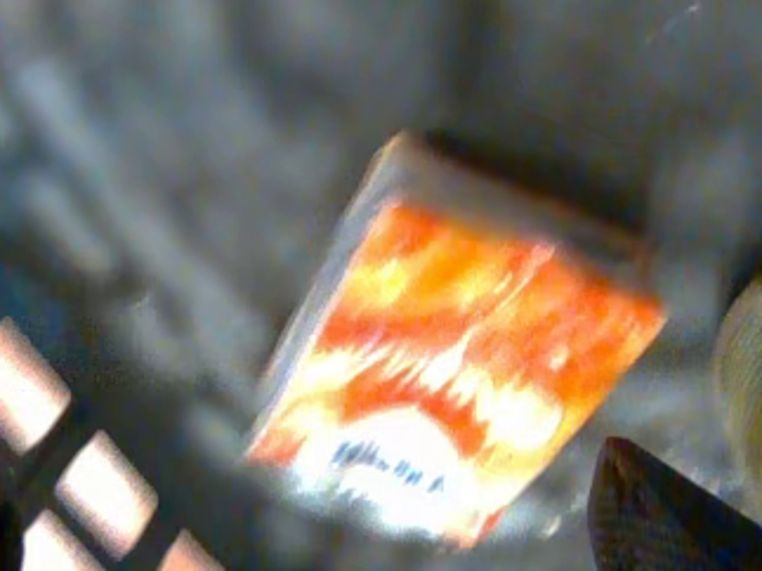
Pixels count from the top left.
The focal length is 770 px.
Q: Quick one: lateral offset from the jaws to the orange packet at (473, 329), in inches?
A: right: 1 in
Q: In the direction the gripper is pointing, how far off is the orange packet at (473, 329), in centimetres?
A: around 4 cm
